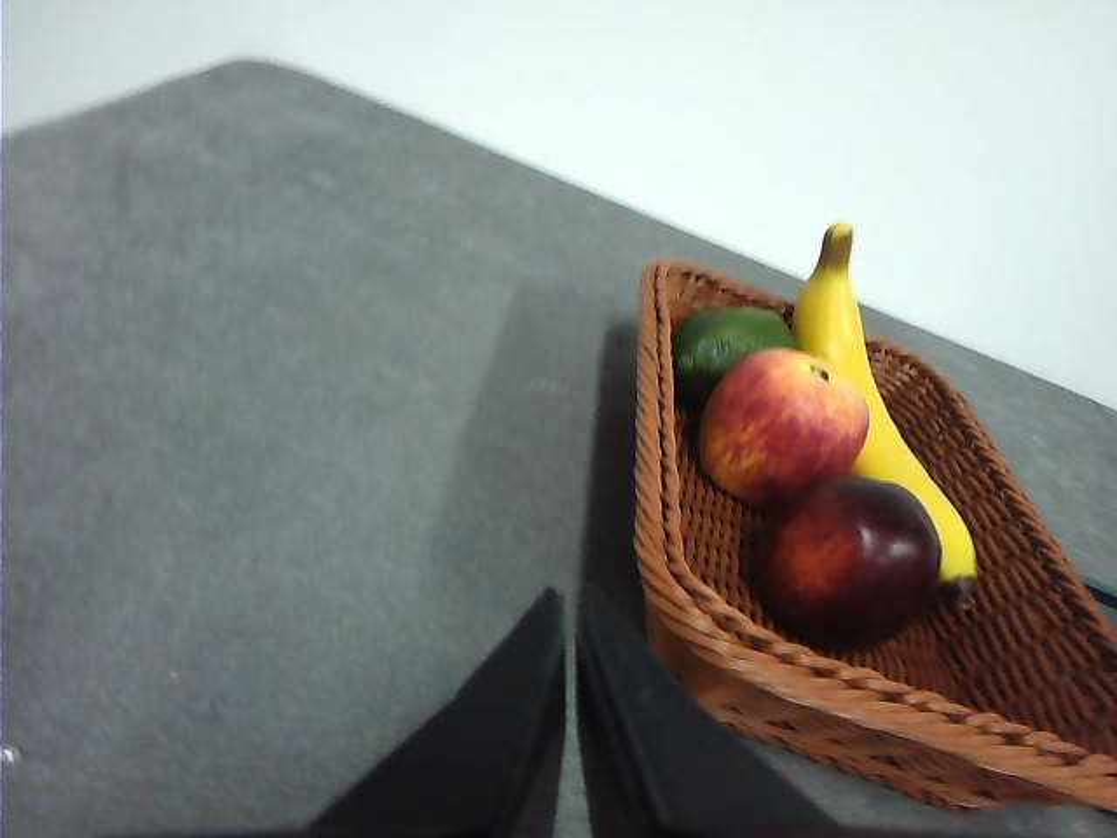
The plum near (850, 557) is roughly 0.07 metres across.
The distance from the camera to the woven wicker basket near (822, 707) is 0.22 metres.
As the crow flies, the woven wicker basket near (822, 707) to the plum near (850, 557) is 0.07 metres.
